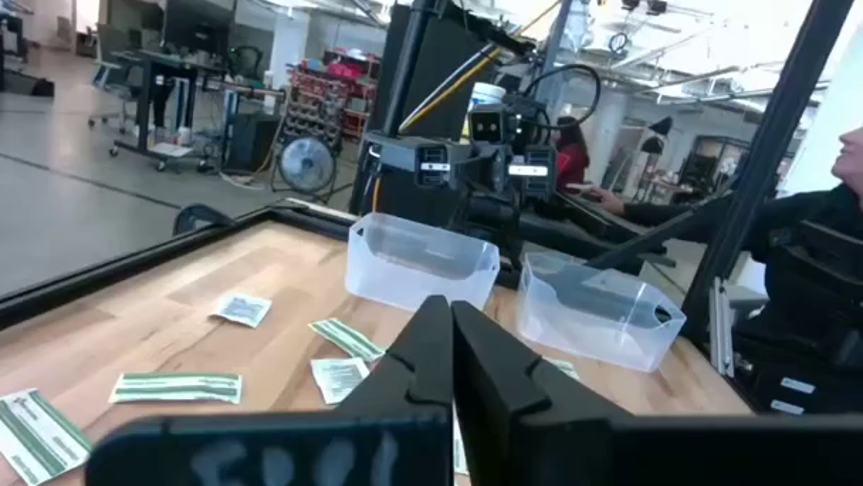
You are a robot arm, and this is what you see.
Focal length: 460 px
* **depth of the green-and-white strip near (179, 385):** 12.3 inches
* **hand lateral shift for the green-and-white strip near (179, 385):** 6.7 inches to the left
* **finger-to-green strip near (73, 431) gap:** 10.8 inches
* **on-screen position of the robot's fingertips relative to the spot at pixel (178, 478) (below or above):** above
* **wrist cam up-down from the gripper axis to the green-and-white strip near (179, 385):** 5.8 inches down
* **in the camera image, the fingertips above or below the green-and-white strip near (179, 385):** above
